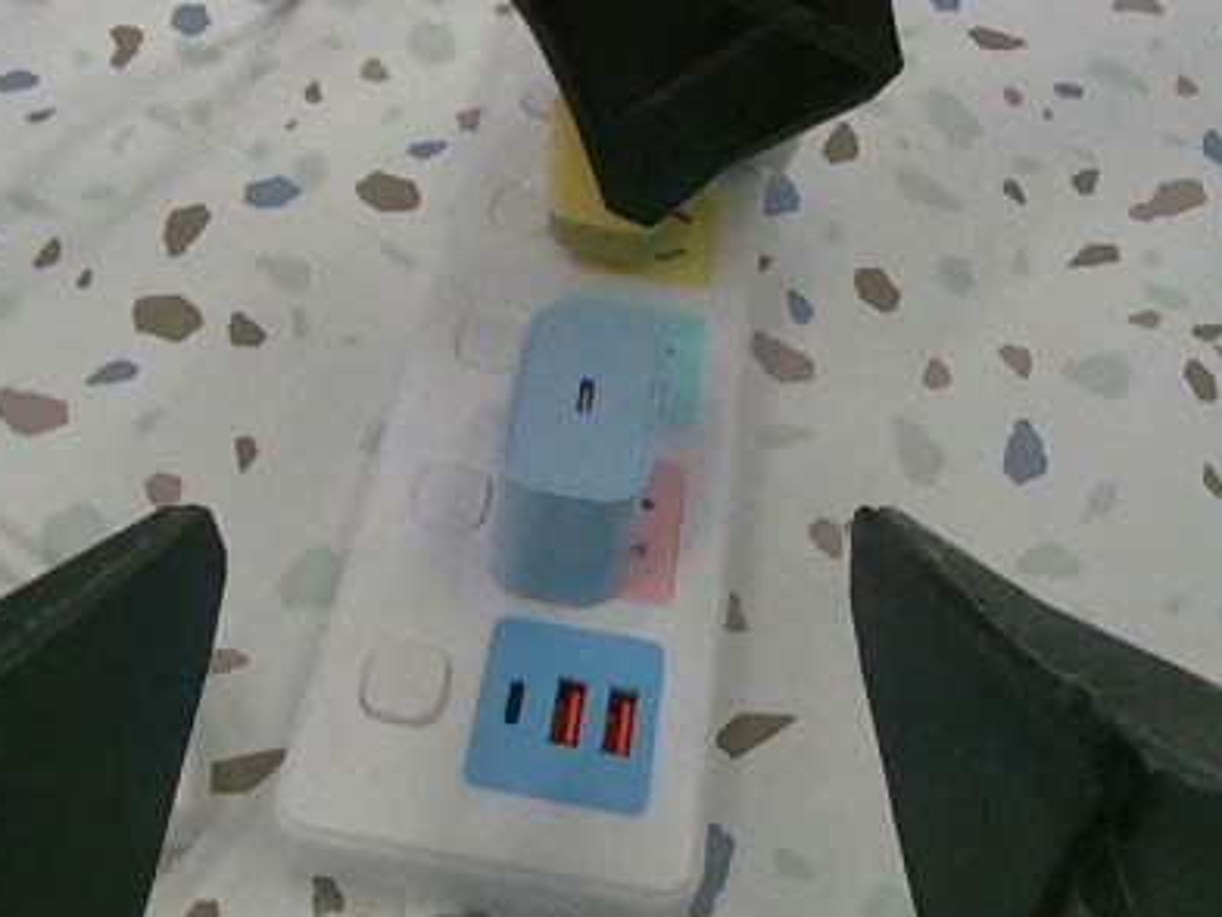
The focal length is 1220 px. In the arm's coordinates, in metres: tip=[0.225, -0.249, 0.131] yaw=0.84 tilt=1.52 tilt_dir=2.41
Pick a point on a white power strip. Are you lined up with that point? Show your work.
White power strip: at (381, 806)
Spot straight below the gripper: (525, 783)
Gap right in the image ≈ -0.025 m
Gap up in the image ≈ -0.005 m
Image right, in the arm's axes = (cos(yaw), sin(yaw)) = (cos(0.84), sin(0.84)) = (0.667, 0.745)
Image up, in the arm's axes = (-sin(yaw), cos(yaw)) = (-0.745, 0.667)
Move = gap right · image right + gap up · image up = -0.025 · (0.667, 0.745) + (-0.005) · (-0.745, 0.667) = (-0.013, -0.022) m
Goal = tip + move = (0.225, -0.249) + (-0.013, -0.022) = (0.212, -0.271) m
Distance to move = √((-0.013)² + (-0.022)²) = 0.026 m
Lined up (within 0.02 m)? 0.026 ≥ 0.02, so no
